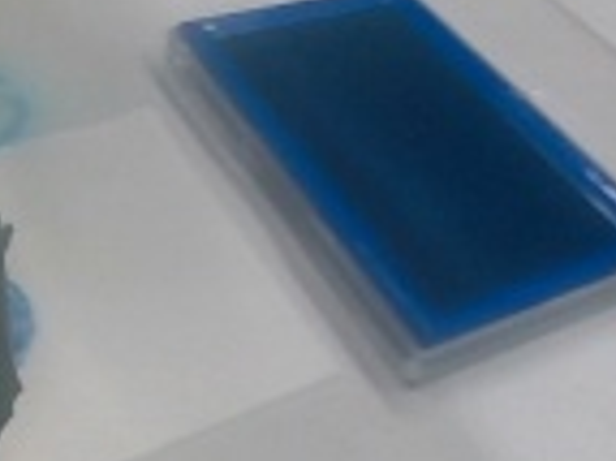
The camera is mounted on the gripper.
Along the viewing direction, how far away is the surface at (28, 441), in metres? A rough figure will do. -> ~0.20 m
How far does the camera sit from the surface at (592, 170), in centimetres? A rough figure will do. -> ~27 cm
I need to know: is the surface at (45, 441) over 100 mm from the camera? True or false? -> True
